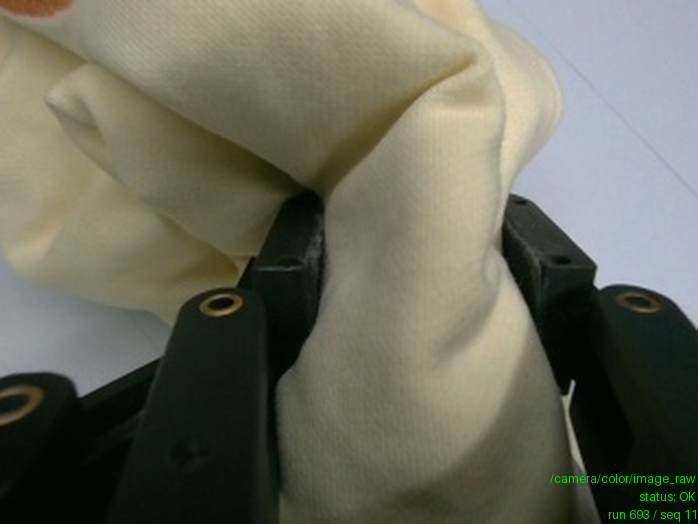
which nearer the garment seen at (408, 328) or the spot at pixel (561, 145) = garment seen at (408, 328)
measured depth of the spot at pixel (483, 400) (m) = 0.06
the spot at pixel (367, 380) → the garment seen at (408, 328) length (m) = 0.01
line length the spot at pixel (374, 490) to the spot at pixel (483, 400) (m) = 0.02
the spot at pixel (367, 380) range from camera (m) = 0.06
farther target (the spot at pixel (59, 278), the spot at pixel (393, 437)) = spot at pixel (59, 278)
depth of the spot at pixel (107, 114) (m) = 0.08
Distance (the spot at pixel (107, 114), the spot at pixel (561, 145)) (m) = 0.18
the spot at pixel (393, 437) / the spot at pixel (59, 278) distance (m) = 0.08
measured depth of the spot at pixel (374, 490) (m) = 0.06
